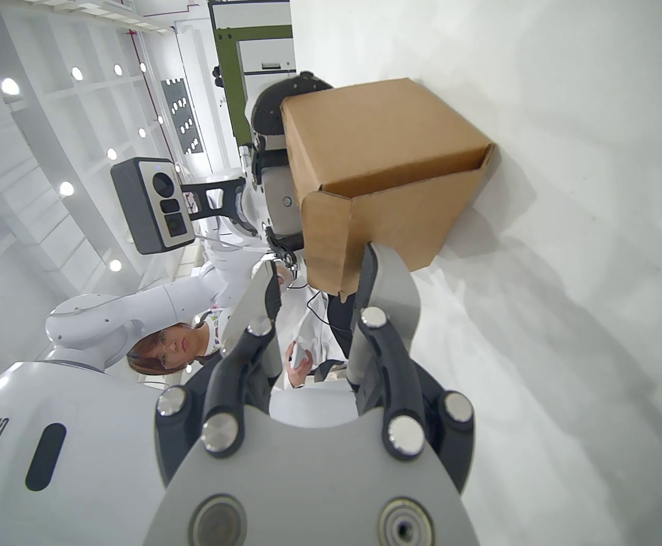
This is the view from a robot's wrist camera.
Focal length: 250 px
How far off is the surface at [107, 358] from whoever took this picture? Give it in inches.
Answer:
16.9 inches
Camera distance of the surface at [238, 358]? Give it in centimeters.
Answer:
7.4 centimeters
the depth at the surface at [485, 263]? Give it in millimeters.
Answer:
125 millimeters
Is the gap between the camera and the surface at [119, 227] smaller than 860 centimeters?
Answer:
yep
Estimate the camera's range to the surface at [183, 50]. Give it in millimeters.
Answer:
5206 millimeters
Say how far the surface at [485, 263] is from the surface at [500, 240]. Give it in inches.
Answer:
0.6 inches
